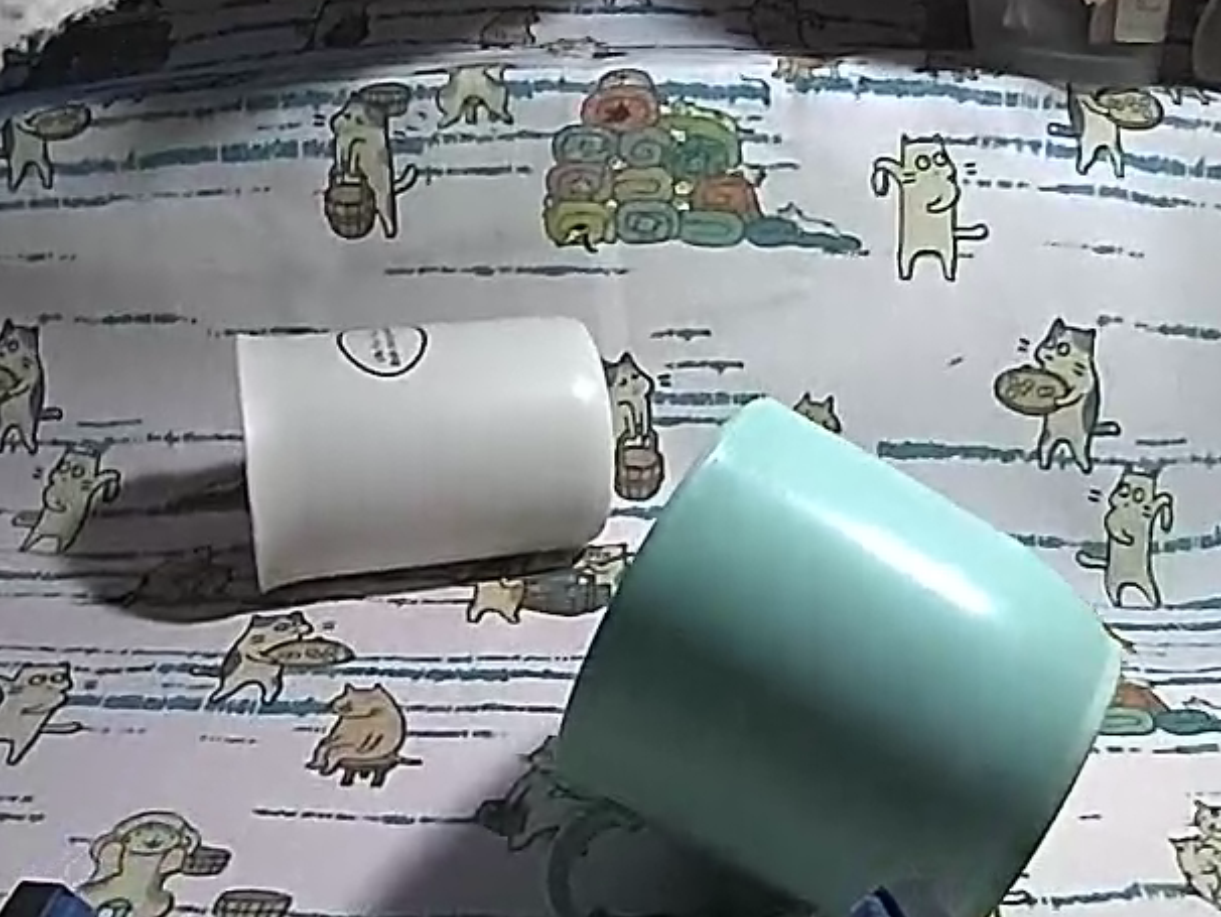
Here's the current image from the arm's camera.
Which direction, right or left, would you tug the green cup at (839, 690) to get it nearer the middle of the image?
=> left
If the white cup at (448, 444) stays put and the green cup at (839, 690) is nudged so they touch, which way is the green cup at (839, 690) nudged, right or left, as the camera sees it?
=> left
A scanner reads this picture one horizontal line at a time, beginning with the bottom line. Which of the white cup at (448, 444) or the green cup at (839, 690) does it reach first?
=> the green cup
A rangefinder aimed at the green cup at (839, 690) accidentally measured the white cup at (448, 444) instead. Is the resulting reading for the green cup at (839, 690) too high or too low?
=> too high
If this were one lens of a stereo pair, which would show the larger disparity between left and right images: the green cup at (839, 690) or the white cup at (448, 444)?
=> the green cup
